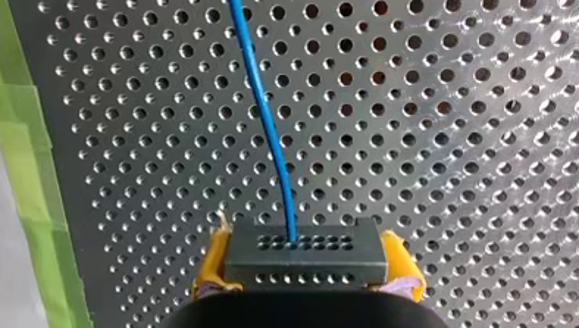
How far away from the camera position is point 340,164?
299mm

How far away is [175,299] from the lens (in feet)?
1.214

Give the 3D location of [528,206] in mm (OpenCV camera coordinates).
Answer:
(159, 28, 291)

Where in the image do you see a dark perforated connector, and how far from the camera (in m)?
[306,258], 0.111 m

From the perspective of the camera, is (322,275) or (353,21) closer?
(322,275)

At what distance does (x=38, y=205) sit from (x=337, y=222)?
233 mm

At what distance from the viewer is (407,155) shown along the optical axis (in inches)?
11.41

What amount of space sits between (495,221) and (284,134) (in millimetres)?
158

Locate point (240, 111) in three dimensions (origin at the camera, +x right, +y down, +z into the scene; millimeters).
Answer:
(-33, -35, 295)

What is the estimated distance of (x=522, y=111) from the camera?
0.269 m

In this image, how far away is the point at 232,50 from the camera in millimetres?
281

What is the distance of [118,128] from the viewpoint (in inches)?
12.36

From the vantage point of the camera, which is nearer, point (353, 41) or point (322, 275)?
point (322, 275)

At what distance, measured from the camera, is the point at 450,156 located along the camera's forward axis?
286 millimetres

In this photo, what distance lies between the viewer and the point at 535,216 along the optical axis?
0.293m

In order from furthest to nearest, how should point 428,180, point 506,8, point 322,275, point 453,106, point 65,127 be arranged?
point 65,127
point 428,180
point 453,106
point 506,8
point 322,275

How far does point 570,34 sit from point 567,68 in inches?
0.75

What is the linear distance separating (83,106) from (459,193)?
26.3 centimetres
